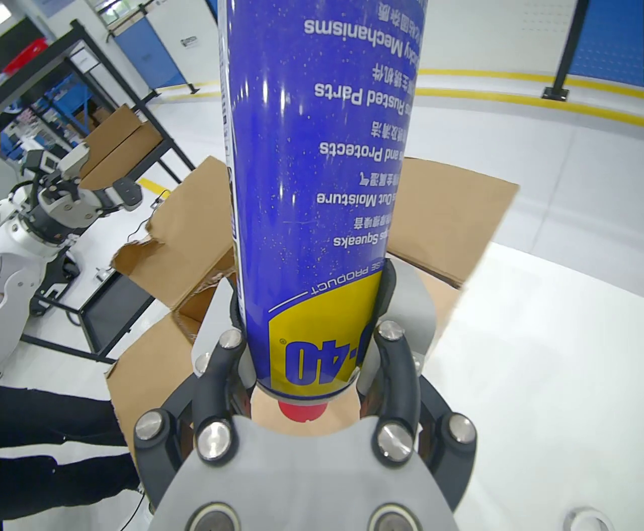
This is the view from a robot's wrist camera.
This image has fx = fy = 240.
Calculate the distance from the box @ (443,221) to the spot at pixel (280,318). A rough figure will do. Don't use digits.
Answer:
twenty-five centimetres
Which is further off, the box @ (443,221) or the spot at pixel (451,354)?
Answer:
the spot at pixel (451,354)
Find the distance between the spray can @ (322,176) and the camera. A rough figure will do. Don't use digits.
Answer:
seven centimetres
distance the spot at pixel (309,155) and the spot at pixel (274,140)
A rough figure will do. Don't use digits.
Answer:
one centimetre
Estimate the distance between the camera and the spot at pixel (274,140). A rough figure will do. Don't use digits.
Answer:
six centimetres
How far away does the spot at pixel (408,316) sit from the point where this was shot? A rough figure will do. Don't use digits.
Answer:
eight centimetres
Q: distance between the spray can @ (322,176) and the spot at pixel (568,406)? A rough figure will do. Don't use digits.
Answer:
forty-four centimetres
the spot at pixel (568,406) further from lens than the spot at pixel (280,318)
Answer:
yes
